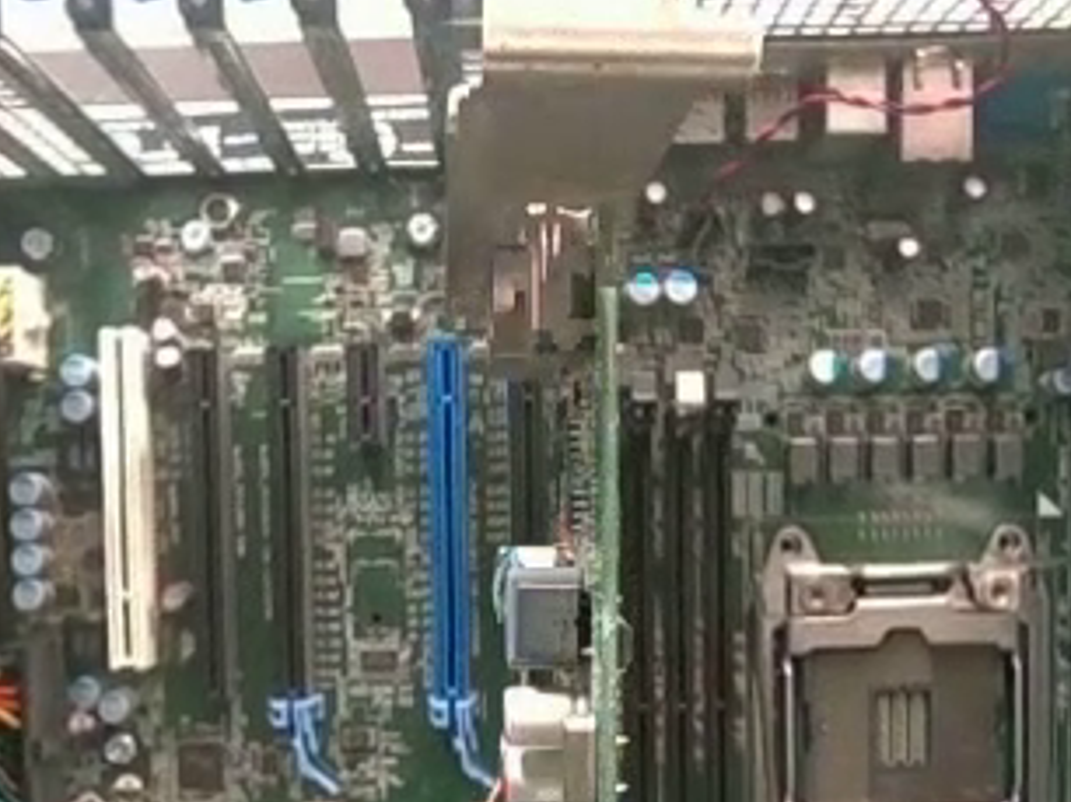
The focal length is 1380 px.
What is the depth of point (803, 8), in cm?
29.5
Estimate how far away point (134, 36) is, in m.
0.25
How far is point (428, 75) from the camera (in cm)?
27.7
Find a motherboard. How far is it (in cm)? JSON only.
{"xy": [925, 411], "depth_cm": 35.0}
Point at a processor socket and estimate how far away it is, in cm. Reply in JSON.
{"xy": [901, 674], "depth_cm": 35.3}
